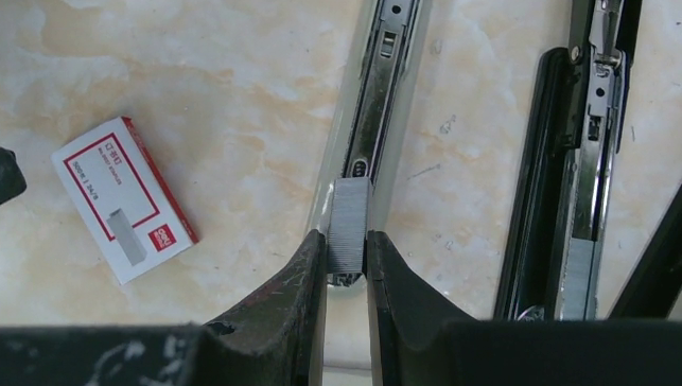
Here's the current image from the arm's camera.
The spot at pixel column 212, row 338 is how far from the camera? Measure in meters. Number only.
0.037
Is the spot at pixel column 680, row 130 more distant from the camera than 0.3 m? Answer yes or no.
No.
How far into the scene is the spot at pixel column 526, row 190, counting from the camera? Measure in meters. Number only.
0.211
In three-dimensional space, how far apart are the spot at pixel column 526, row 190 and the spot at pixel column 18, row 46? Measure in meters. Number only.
0.254
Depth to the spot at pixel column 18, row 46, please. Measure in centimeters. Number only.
22.6
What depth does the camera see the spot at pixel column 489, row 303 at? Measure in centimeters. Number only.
22.0
